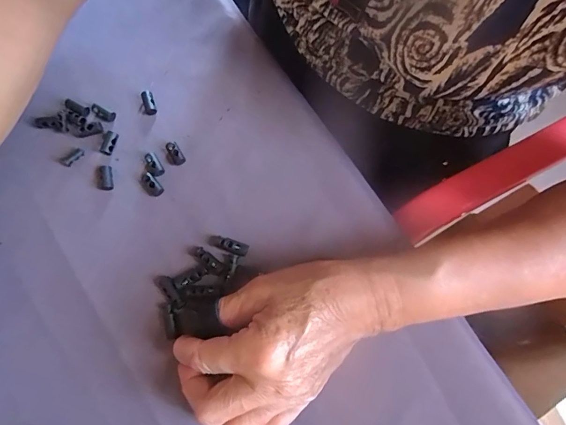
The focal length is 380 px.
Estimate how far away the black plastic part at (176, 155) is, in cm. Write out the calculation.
Endpoints: (168, 142), (180, 165)
Physical size ~ 2.1 cm
Size in pixels = sqrt((180 - 168)**2 + (165 - 142)**2) = 26 px
Distance from the camera = focal length * physical size / size in pixels = 380 * 2.1 / 26 = 30.7 cm
